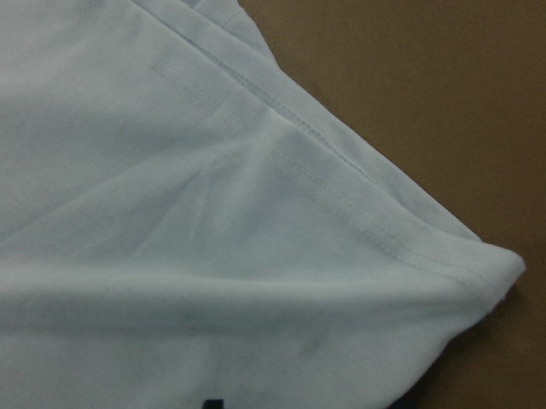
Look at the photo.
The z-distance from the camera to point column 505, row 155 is 16.3cm.
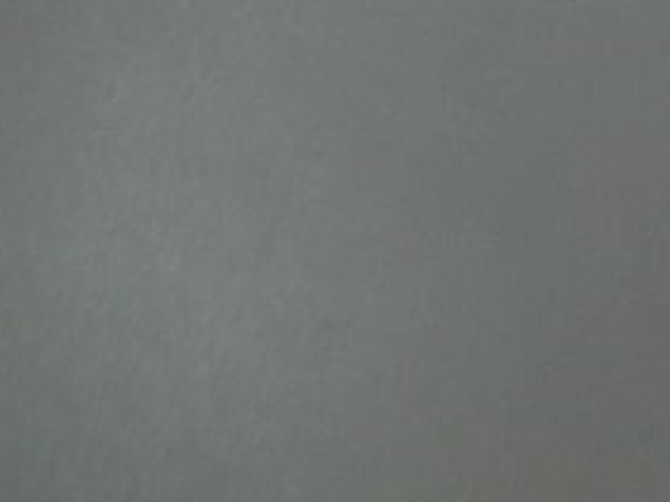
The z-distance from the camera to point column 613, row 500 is 25.6cm.
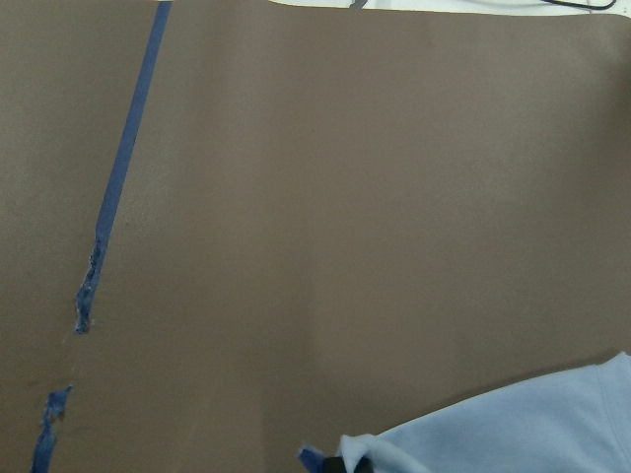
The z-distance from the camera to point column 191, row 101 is 31.4cm.
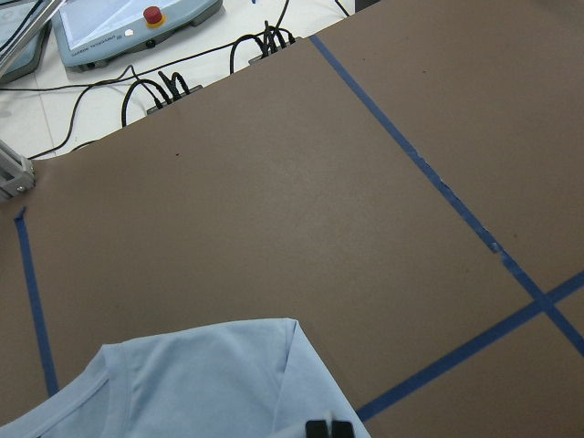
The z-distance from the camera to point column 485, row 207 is 38.6cm.
